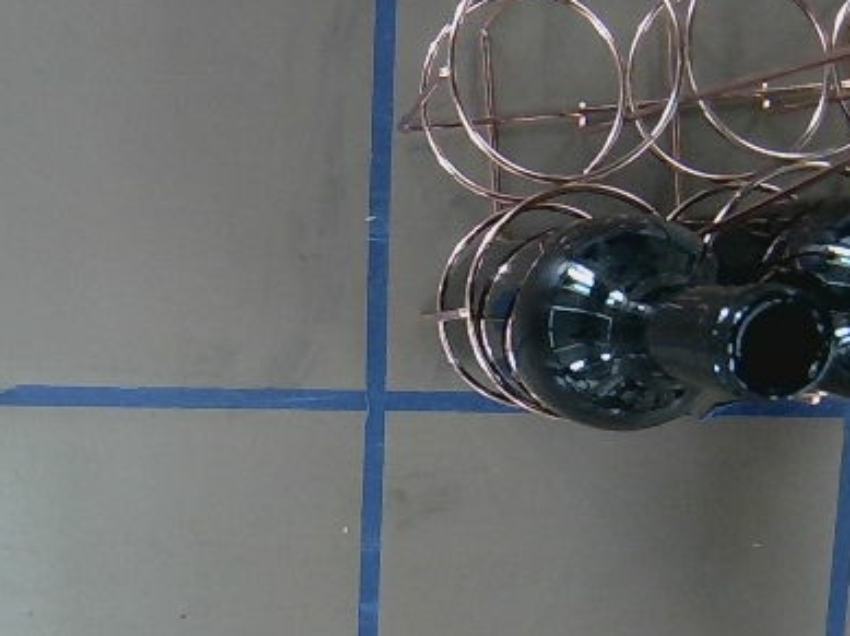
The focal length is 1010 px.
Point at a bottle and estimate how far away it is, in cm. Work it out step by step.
Position in the image: (623, 331)
Edges: (635, 426), (698, 238)
Span in pixels = sqrt((698 - 635)^2 + (426 - 238)^2) = 198 px
True span ≈ 6.4 cm
Depth = focal length * true span / span in pixels = 1010 * 6.4 / 198 = 32.6 cm
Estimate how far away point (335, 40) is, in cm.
47.0
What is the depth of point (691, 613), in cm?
50.8
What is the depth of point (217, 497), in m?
0.495
